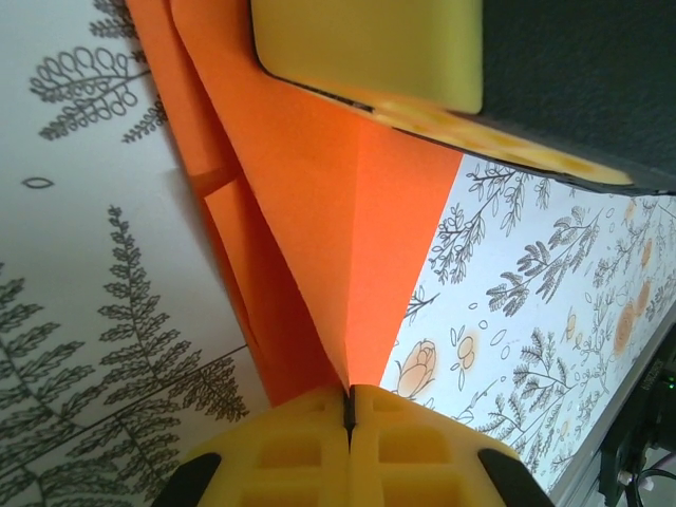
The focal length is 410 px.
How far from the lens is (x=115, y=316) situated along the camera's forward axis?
0.219ft

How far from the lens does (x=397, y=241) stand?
0.108 meters

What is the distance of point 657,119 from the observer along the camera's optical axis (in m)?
0.046

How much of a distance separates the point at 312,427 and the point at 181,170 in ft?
0.163

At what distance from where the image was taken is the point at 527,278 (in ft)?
0.545

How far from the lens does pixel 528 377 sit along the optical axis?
0.608ft

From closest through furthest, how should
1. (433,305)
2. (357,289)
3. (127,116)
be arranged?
(127,116) < (357,289) < (433,305)

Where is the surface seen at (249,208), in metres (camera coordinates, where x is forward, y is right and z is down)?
(0.077, -0.017, -0.009)

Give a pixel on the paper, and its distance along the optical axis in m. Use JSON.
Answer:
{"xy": [318, 211], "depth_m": 0.085}

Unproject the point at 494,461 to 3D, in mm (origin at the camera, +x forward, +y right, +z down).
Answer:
(60, 23, 31)

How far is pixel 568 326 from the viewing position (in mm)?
208

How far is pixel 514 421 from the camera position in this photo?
0.184 m

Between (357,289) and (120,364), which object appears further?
(357,289)

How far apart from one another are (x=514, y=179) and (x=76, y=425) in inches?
5.58

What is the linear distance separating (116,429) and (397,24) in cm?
7.6

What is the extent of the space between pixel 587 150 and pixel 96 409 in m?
0.081

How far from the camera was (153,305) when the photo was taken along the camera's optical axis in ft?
0.232
